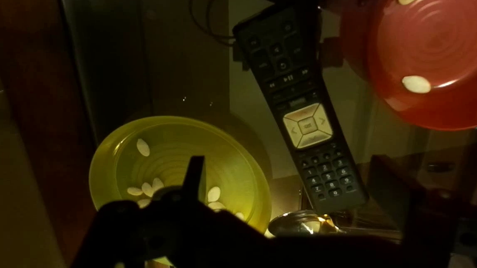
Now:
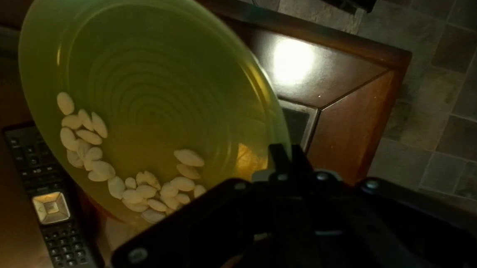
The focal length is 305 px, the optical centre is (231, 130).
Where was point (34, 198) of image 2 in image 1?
[285, 116]
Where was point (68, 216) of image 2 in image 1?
[330, 134]
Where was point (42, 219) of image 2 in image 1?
[297, 142]
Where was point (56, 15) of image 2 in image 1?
out of view
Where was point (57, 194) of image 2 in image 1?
[315, 106]
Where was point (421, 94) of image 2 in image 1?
out of view
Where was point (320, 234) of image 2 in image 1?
on the gripper
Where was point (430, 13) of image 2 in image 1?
out of view
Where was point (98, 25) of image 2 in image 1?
out of view
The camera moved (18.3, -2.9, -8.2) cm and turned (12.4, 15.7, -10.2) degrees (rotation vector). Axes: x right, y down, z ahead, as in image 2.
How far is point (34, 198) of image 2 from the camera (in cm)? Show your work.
In image 1: (285, 116)
Lens distortion: small
Without the rotation = (285, 116) rotated by (-12.4, -15.7, 10.2) degrees = (197, 185)
Disparity in x = 197 − 34 = 163 px
Pixels from centre = 197 − 231 = -34 px
Depth = (focal length × move right − pixels from centre × move ahead) / disparity = (305 × 18.3 − (-34) × (-8.2)) / 163 = (5581.5 − 278.8) / 163 = 5302.7 / 163 = 32.5 cm
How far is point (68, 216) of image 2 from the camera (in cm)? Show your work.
In image 1: (330, 134)
Lens distortion: small
Without the rotation = (330, 134) rotated by (-12.4, -15.7, 10.2) degrees = (237, 210)
Disparity in x = 237 − 68 = 169 px
Pixels from centre = 237 − 231 = 6 px
Depth = (focal length × move right − pixels from centre × move ahead) / disparity = (305 × 18.3 − 6 × (-8.2)) / 169 = (5581.5 − (-49.2)) / 169 = 5630.7 / 169 = 33.3 cm
